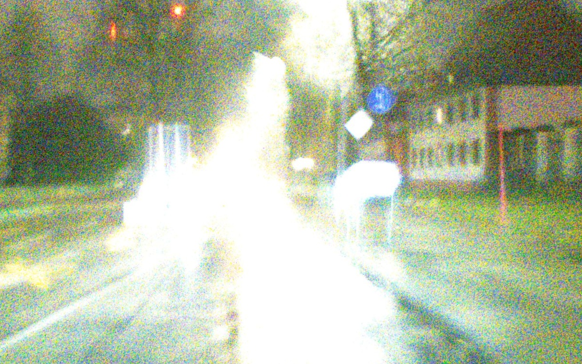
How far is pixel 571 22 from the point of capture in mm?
52165

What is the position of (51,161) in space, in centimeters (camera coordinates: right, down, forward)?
(-1746, -139, 5526)

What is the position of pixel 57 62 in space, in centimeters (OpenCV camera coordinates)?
(-1645, -801, 5324)

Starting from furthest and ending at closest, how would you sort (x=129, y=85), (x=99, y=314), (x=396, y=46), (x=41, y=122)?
(x=41, y=122) → (x=129, y=85) → (x=396, y=46) → (x=99, y=314)

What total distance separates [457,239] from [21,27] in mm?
42513

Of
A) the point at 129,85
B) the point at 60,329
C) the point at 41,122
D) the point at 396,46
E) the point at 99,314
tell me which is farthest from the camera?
the point at 41,122

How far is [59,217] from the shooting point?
27565 millimetres

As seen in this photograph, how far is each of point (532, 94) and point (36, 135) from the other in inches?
1355

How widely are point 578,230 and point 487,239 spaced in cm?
208

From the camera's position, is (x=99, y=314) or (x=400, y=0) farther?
(x=400, y=0)

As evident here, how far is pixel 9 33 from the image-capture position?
169 ft

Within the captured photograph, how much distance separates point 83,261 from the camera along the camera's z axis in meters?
13.5

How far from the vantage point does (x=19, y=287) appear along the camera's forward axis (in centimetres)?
1028

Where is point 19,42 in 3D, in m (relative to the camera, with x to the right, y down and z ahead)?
(-18.94, -9.29, 52.64)

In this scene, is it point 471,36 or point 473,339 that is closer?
point 473,339

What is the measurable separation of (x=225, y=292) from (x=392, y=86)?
33.2 feet

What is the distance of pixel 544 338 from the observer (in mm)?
7602

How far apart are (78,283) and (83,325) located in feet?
10.4

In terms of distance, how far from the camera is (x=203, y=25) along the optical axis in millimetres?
42125

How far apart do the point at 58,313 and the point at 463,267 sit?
7.01 metres

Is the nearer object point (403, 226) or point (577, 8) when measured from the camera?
point (403, 226)

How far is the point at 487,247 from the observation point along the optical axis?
52.4ft

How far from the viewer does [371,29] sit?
1938cm
